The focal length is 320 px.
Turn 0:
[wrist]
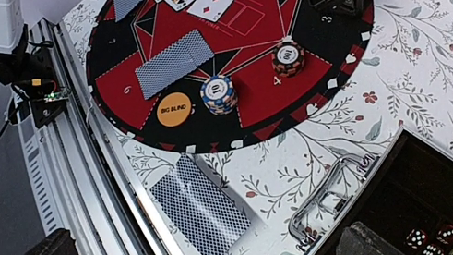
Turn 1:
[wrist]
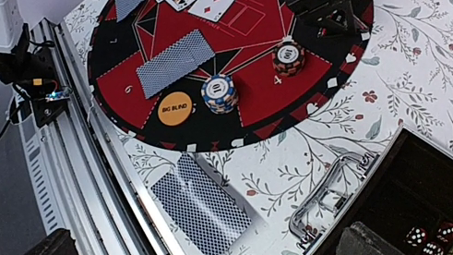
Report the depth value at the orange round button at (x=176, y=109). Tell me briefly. It's 0.409 meters away.
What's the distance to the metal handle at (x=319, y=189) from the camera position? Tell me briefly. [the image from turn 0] Its depth is about 0.293 meters.
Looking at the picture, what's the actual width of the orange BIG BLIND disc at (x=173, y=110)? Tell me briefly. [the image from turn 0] I'd estimate 0.049 meters.
